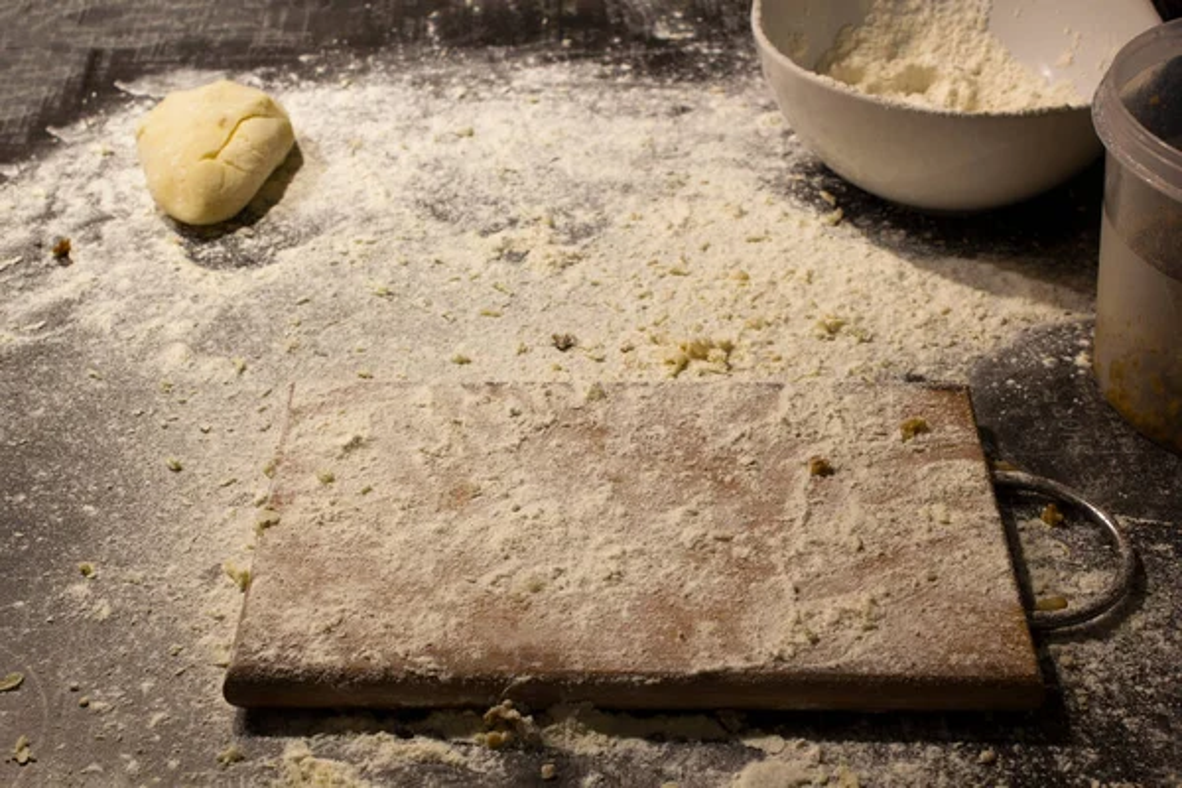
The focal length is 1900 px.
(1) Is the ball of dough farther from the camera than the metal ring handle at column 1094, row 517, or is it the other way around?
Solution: the ball of dough
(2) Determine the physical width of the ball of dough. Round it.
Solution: 7 centimetres
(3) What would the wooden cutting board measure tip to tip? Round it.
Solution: 27 centimetres
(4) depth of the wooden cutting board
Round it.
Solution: 69 centimetres
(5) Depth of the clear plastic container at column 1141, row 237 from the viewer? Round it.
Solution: 72 centimetres
